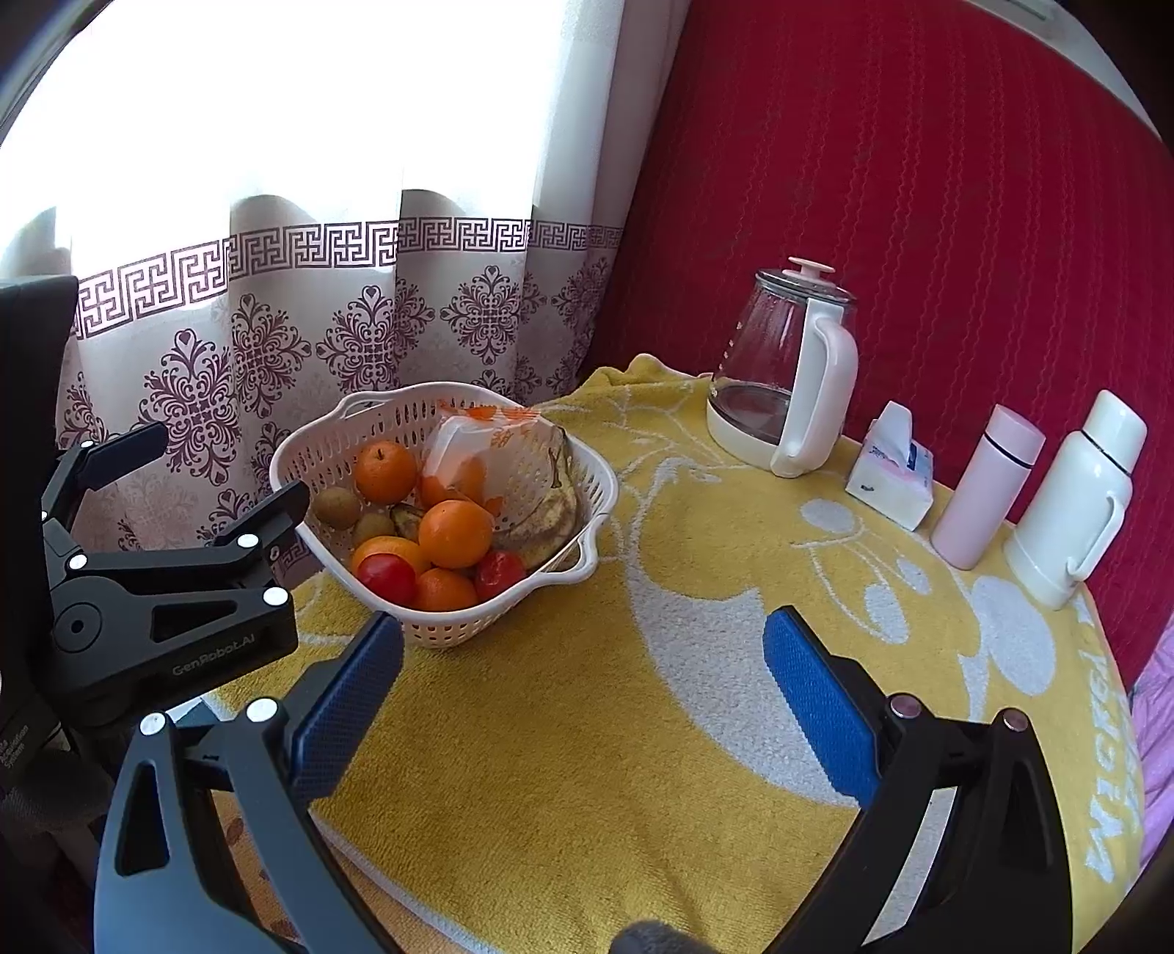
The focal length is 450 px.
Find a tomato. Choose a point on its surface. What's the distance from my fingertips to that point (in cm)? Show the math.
Where the fingertips would meet: at (586, 608), depth ≈ 12.9 cm
Tomato: at (499, 568), depth ≈ 22.2 cm
Forward = object depth - fingertip depth = 22.2 - 12.9 = 9.3 cm
Right of the fingertips ≈ -4.3 cm
Down from the fingertips ≈ 0.6 cm
Total distance = √(forward² + right² + down²) = √(9.3² + (-4.3)² + 0.6²) = 10.3 cm
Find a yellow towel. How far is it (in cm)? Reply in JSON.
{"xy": [596, 766], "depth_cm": 17.8}
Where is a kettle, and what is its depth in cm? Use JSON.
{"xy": [784, 379], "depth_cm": 38.7}
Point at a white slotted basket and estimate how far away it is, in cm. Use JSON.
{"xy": [320, 452], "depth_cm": 23.9}
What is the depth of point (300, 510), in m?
0.150
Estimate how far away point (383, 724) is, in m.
0.167
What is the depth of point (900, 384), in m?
0.691
